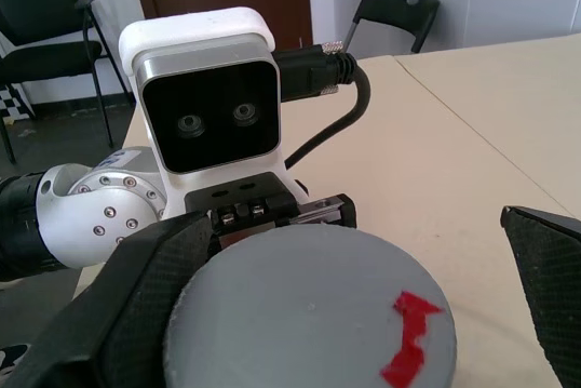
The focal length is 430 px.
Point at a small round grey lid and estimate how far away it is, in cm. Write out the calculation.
Pixel: (286, 326)
Edges: (166, 336), (454, 336)
Apparent span = 454 − 166 = 288 px
True span ≈ 4.6 cm
Distance = focal length × true span ÷ apparent span = 430 × 4.6 ÷ 288 = 6.9 cm
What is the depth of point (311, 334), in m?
0.067
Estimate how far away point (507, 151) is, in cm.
46.0
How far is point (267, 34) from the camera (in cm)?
13.9
